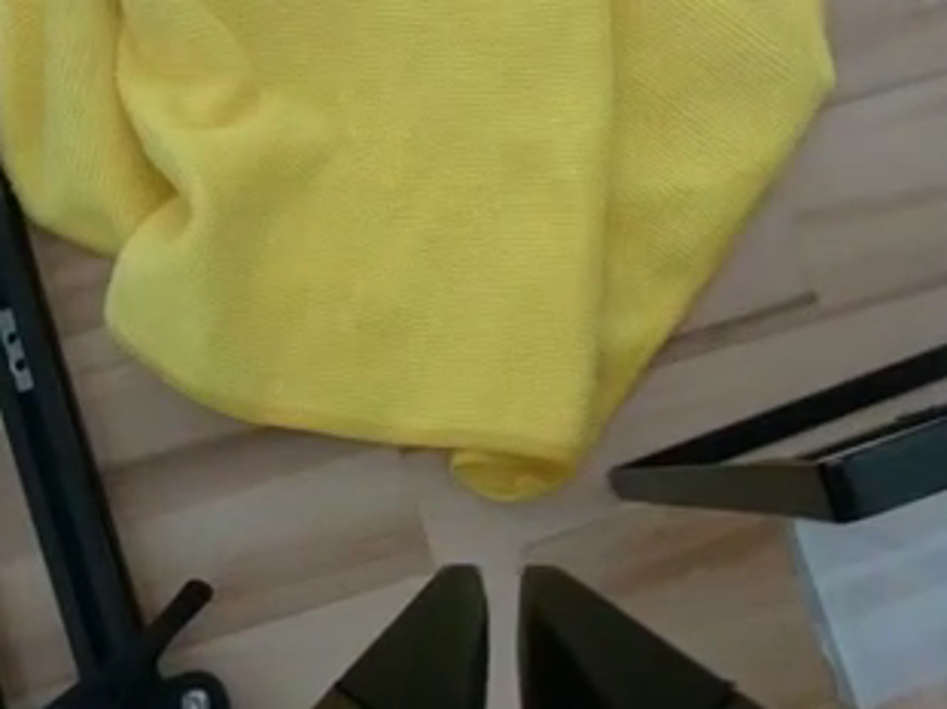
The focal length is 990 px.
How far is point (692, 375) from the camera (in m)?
0.344
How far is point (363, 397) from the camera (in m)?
0.332
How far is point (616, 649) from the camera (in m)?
0.083
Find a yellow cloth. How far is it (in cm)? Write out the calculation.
Pixel: (415, 117)
Edges: (19, 196), (756, 196)
Size in the image = 756 - 19 = 737 px
Actual size ≈ 25.0 cm
Distance from the camera = focal length * actual size / size in the image = 990 * 25.0 / 737 = 33.6 cm
